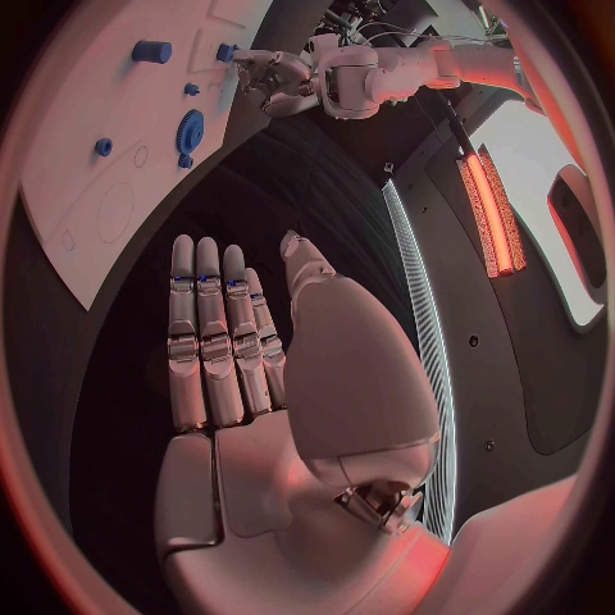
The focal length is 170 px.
checking depth order, the surface at (x=399, y=278) or the surface at (x=395, y=146) nearer the camera?
A. the surface at (x=399, y=278)
B. the surface at (x=395, y=146)
A
Which object lies further away from the lens, the surface at (x=429, y=335) or the surface at (x=397, y=245)?
A. the surface at (x=429, y=335)
B. the surface at (x=397, y=245)
B
Which is closer to where the photo was taken from, the surface at (x=414, y=292) or the surface at (x=376, y=128)?
A. the surface at (x=414, y=292)
B. the surface at (x=376, y=128)
A
